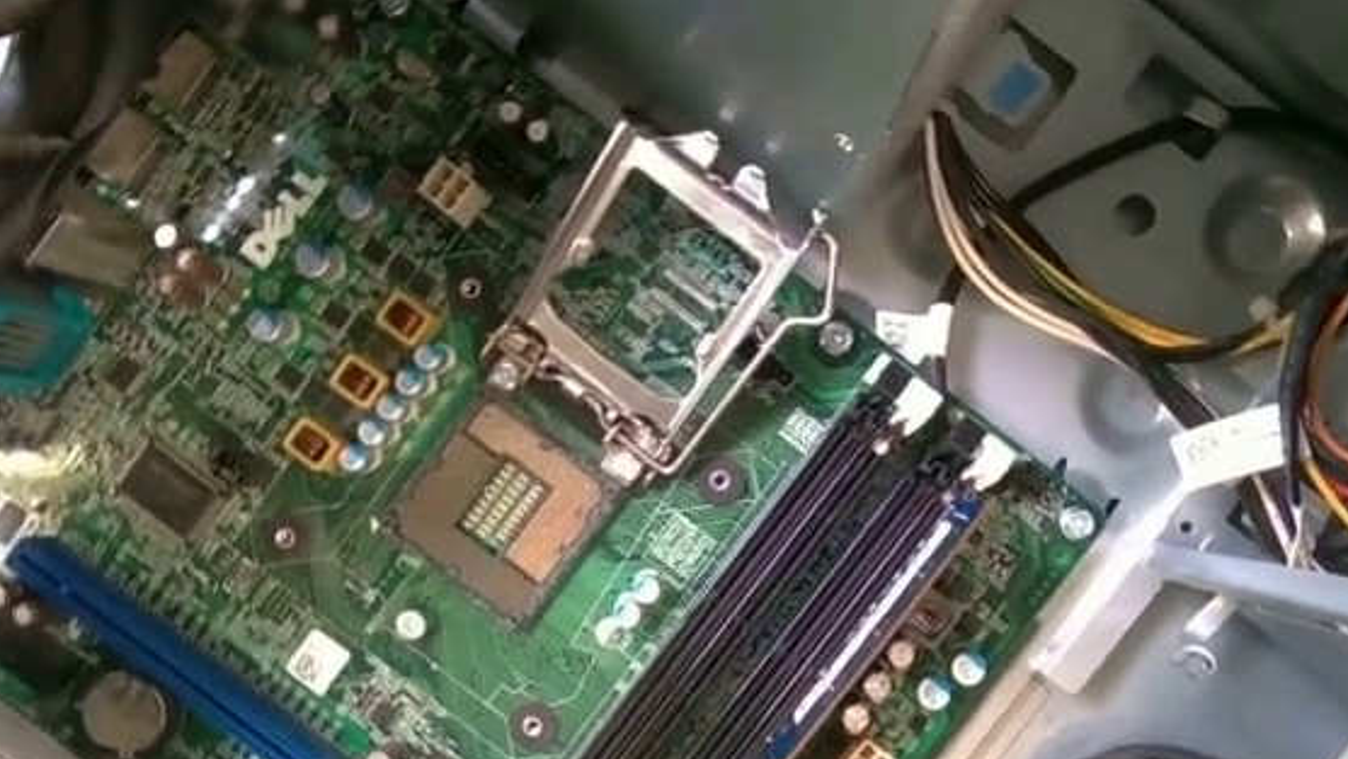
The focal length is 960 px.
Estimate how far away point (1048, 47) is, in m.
0.232
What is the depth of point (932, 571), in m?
0.209
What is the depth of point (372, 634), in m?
0.231
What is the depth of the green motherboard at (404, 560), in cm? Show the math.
True span ~ 15.5 cm
Edge pixels: (96, 331), (611, 715)
Span in pixels = sqrt((611 - 96)**2 + (715 - 331)**2) = 642 px
Distance from the camera = focal length * true span / span in pixels = 960 * 15.5 / 642 = 23.2 cm
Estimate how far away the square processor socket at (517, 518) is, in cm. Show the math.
True span ~ 4.0 cm
Edge pixels: (439, 458), (571, 561)
Span in pixels = sqrt((571 - 439)**2 + (561 - 458)**2) = 167 px
Distance from the camera = focal length * true span / span in pixels = 960 * 4.0 / 167 = 23.0 cm
